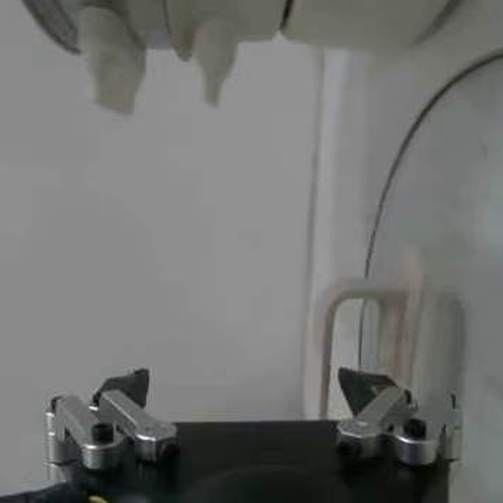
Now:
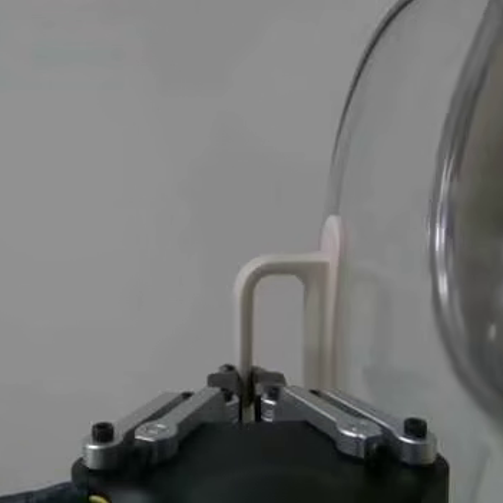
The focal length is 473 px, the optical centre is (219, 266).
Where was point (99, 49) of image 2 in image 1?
out of view
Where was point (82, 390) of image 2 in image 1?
out of view
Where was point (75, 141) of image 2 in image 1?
out of view
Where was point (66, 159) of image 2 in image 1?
out of view
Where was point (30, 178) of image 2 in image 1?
out of view
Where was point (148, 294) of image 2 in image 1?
out of view
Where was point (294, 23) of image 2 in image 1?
out of view
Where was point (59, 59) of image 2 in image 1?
out of view
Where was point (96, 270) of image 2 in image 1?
out of view
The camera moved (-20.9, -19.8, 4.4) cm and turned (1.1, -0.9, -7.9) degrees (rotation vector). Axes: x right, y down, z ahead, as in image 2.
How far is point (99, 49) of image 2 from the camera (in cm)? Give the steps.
In image 1: out of view, so can't triangulate
Depth by eye ≈ 53.9 cm
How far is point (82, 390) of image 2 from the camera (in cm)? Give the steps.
In image 1: out of view, so can't triangulate
Depth by eye ≈ 60.9 cm
